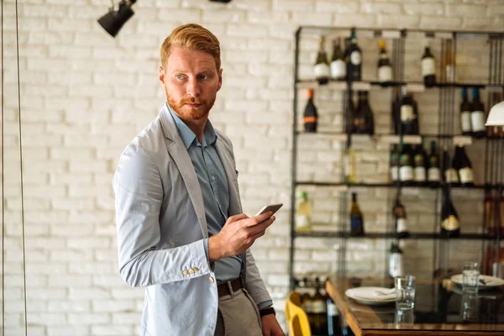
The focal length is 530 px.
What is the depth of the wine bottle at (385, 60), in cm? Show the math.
Edge pixels: (383, 39), (384, 82)
Real span: about 26.0 cm
Span in pixels = sqrt((384 - 383)^2 + (82 - 39)^2) = 43 px
Depth = focal length * real span / span in pixels = 530 * 26.0 / 43 = 320.5 cm
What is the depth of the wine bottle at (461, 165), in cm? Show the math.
Edge pixels: (455, 146), (471, 184)
Real span: about 25.8 cm
Span in pixels = sqrt((471 - 455)^2 + (184 - 146)^2) = 41 px
Depth = focal length * real span / span in pixels = 530 * 25.8 / 41 = 333.5 cm
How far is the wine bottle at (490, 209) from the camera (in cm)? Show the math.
Edge pixels: (491, 190), (491, 233)
Real span: about 27.2 cm
Span in pixels = 233 - 190 = 43 px
Depth = focal length * real span / span in pixels = 530 * 27.2 / 43 = 335.3 cm
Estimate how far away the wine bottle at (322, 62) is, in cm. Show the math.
Edge pixels: (321, 35), (321, 84)
Real span: about 29.0 cm
Span in pixels = 84 - 35 = 49 px
Depth = focal length * real span / span in pixels = 530 * 29.0 / 49 = 313.7 cm
